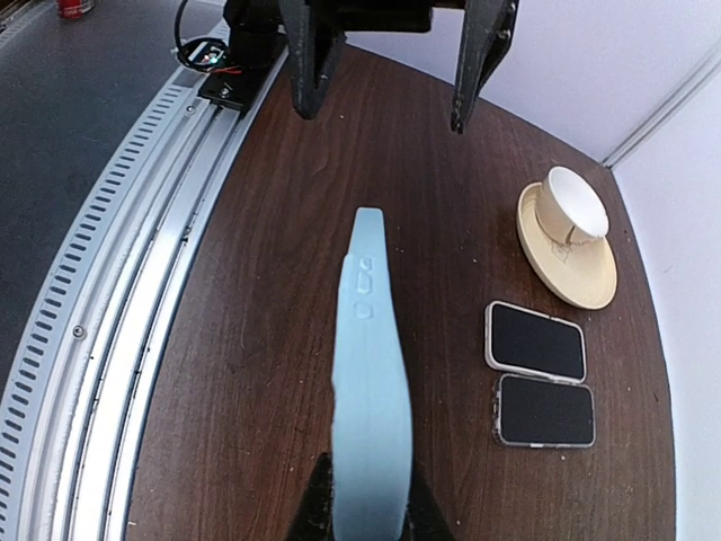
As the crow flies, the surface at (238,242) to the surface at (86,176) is 181 mm.
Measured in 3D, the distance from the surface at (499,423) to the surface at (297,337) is 209 mm.
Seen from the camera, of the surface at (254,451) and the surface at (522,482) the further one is the surface at (522,482).
